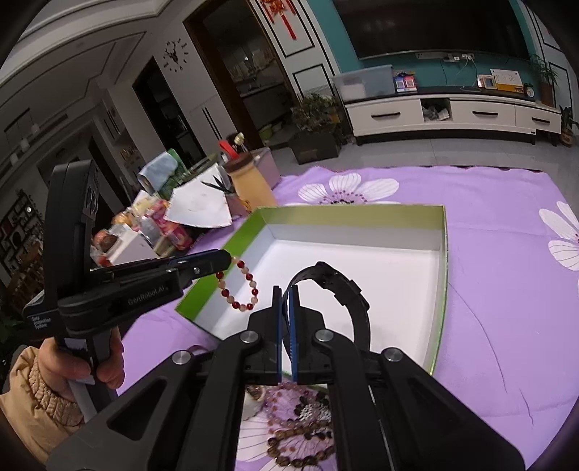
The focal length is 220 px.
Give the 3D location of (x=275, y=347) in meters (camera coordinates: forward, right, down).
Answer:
(0.079, -0.004, 0.044)

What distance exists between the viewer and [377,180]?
0.421 meters

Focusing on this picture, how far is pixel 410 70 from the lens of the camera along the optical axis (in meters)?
1.250

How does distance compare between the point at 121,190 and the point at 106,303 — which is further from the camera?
the point at 121,190

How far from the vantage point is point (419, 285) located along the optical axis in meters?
0.221

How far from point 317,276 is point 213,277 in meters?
0.197

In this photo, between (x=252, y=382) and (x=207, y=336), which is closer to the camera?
(x=252, y=382)

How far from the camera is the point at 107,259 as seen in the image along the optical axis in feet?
1.310

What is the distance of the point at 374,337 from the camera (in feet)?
0.660

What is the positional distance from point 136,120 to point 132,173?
1.137 metres

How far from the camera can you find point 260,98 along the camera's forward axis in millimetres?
2939

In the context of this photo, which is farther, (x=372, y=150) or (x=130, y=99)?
(x=130, y=99)

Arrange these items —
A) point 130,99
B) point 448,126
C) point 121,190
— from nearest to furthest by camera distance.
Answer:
point 448,126
point 130,99
point 121,190

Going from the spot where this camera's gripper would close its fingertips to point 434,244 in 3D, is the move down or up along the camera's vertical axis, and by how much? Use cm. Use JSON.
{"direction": "up", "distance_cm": 2.5}

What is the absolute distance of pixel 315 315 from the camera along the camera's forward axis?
0.099 metres

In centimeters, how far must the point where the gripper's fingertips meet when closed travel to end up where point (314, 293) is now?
15.8

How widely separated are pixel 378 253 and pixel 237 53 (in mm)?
4570

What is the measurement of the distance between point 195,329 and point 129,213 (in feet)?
1.837

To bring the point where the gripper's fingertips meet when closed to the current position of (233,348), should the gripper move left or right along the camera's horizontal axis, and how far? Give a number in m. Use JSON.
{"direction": "left", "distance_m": 0.021}

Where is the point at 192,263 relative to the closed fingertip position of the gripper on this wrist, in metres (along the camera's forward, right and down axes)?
(0.032, -0.073, -0.015)

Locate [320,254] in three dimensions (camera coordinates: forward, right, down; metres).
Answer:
(0.328, 0.051, 0.028)

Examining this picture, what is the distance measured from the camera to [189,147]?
3.698 metres

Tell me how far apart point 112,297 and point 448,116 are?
197.6 cm

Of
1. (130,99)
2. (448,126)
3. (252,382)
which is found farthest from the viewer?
(130,99)

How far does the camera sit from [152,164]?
1.844 feet

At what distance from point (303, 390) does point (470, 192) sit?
0.395m

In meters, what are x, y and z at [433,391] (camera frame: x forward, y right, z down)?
(0.045, 0.046, 0.048)
